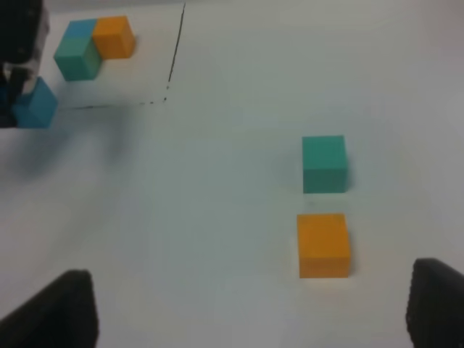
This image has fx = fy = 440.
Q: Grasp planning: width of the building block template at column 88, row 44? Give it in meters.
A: 0.056 meters
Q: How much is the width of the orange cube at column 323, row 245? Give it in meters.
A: 0.040 meters
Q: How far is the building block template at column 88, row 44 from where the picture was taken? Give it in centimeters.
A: 53.3 centimeters
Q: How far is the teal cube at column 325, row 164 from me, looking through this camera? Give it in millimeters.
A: 392 millimeters
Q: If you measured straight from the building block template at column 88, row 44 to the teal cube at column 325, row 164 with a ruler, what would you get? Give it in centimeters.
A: 32.6 centimeters
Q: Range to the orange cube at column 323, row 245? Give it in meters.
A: 0.348 meters
